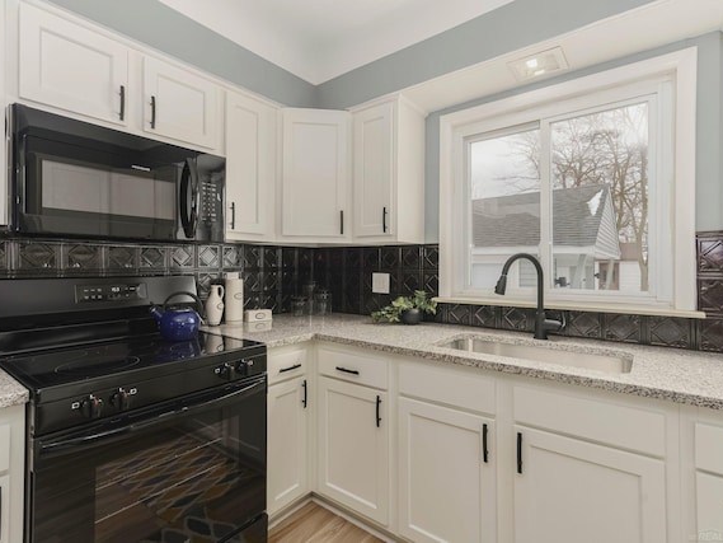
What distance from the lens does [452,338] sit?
196 centimetres

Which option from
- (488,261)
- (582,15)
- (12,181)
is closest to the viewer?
(12,181)

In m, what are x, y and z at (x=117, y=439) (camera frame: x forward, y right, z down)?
(1.18, -0.75, 0.51)

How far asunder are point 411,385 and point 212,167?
137 cm

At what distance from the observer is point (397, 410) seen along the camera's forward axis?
171 cm

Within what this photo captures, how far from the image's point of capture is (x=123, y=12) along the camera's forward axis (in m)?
1.78

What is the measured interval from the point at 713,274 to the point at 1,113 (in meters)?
2.76

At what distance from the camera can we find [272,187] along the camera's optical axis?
2.31 meters

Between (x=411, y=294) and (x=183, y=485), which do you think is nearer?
(x=183, y=485)

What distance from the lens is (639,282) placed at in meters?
1.83

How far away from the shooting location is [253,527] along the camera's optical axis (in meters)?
1.59

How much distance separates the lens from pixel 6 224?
133cm

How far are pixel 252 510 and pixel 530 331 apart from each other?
1.56 metres

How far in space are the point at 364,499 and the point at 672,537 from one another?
45.5 inches

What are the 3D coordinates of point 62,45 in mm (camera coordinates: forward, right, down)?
(1474, -1151, -872)

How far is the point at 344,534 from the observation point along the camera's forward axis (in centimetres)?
181

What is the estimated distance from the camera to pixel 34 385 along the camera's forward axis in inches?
42.6

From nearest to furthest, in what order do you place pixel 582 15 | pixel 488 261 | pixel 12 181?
pixel 12 181
pixel 582 15
pixel 488 261

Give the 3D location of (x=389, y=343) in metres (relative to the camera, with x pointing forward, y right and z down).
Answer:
(1.73, 0.12, 0.32)

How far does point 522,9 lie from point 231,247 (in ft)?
6.47

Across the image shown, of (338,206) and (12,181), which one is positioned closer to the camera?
(12,181)

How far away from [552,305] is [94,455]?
194 centimetres

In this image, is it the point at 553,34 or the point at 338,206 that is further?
the point at 338,206
